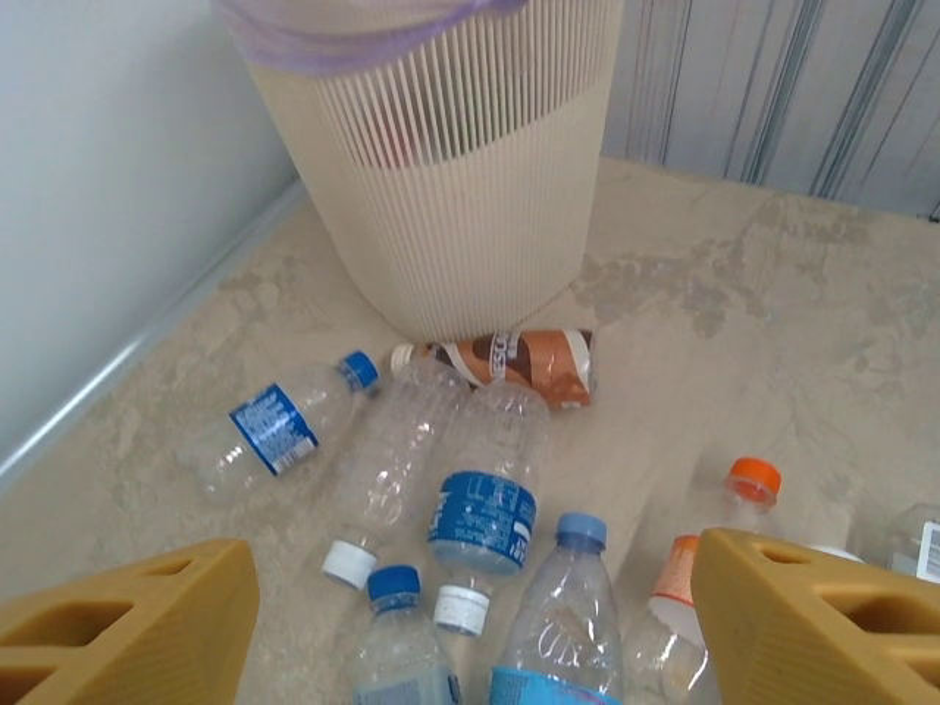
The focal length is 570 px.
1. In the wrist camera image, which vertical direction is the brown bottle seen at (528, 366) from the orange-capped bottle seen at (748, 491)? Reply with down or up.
up
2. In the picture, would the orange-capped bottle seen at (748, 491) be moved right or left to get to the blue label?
left
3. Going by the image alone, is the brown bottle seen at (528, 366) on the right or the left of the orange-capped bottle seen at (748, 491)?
left
